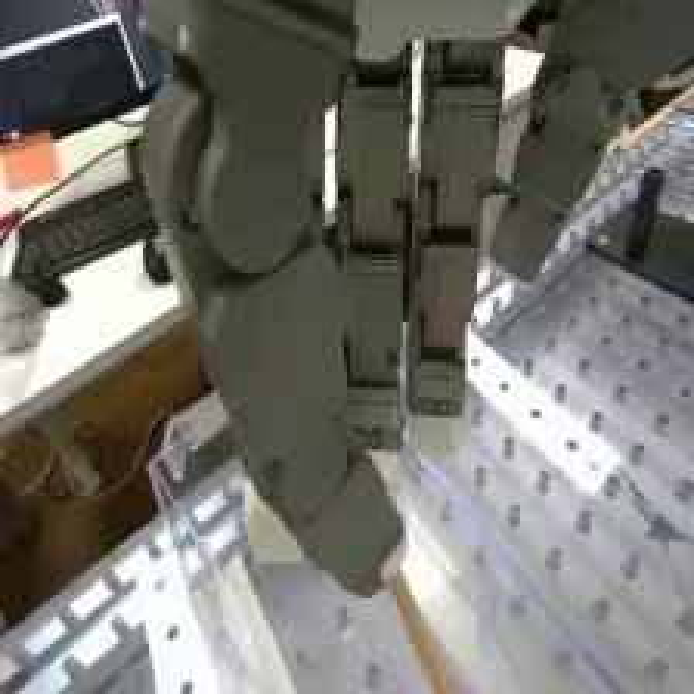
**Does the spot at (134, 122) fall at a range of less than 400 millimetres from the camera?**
nope

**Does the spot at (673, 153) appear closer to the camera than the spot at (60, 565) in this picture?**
yep

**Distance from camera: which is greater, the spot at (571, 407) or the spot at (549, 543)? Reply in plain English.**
The spot at (571, 407), I'd say.

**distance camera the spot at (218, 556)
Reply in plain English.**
250 millimetres.

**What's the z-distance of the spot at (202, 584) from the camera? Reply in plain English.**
About 208 millimetres from the camera.

